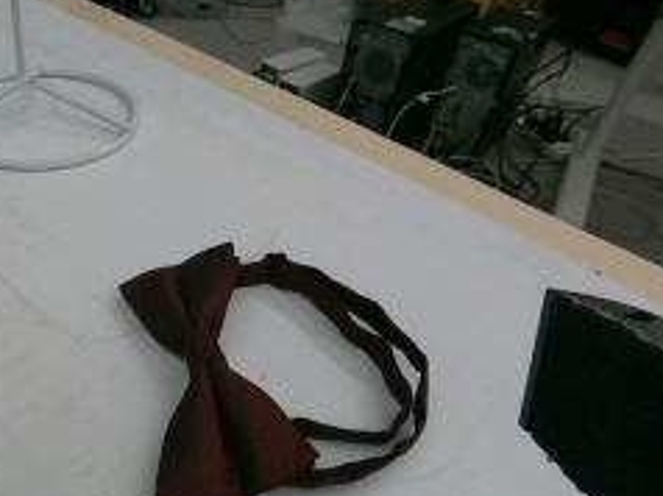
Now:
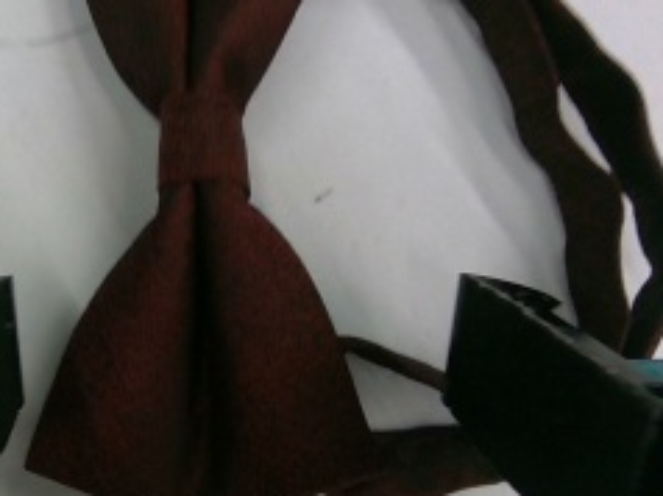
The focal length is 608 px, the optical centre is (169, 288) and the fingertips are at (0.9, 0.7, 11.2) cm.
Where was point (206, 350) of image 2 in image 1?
[229, 427]
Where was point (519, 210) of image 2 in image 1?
[359, 368]
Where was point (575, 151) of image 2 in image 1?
[364, 333]
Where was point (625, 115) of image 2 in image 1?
[378, 315]
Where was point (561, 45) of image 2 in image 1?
[343, 297]
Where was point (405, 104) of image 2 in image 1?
[290, 335]
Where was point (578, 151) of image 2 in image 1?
[365, 332]
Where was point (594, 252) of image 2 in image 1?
[391, 369]
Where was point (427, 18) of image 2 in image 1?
[289, 302]
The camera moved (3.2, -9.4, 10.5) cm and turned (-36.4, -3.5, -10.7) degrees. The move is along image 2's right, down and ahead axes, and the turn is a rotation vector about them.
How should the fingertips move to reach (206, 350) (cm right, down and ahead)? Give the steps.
In image 1: (229, 427)
Lens distortion: small
Corrected for the turn = (229, 427) rotated by (36.4, 3.5, 10.7) degrees = (282, 39)
Parallax in y = 39 - 350 = -311 px
Pixels from centre = 39 - 288 = -249 px
Depth = (focal length * move down - pixels from centre * move ahead) / parallax = (608 * (-9.4) - (-249) * 10.5) / (-311) = (-5715.2 - (-2614.5)) / (-311) = -3100.7 / (-311) = 10.0 cm
Right of the camera = (x - centre x) * depth / focal length = (206 - 169) * 10.0 / 608 = 0.6 cm
Down from the camera = (y - centre y) * depth / focal length = (350 - 288) * 10.0 / 608 = 1.0 cm
Offset = (right, down, depth) - fingertips = (0.6, 1.0, 10.0) - (0.9, 0.7, 11.2) = (-0.3, 0.3, -1.2) cm
Is that point where the fingertips would close? yes
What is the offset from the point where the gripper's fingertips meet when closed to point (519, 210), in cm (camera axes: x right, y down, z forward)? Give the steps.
In image 1: (359, 368)
Lens distortion: small
Corrected for the turn = (359, 368) rotated by (36.4, 3.5, 10.7) degrees = (445, -2)
Parallax in y = -2 - 210 = -212 px
Pixels from centre = -2 - 288 = -290 px
Depth = (focal length * move down - pixels from centre * move ahead) / parallax = (608 * (-9.4) - (-290) * 10.5) / (-212) = (-5715.2 - (-3045)) / (-212) = -2670.2 / (-212) = 12.6 cm
Right of the camera = (x - centre x) * depth / focal length = (519 - 169) * 12.6 / 608 = 7.3 cm
Down from the camera = (y - centre y) * depth / focal length = (210 - 288) * 12.6 / 608 = -1.6 cm
Offset = (right, down, depth) - fingertips = (7.3, -1.6, 12.6) - (0.9, 0.7, 11.2) = (6.4, -2.3, 1.4) cm
Is that point where the fingertips would close? no
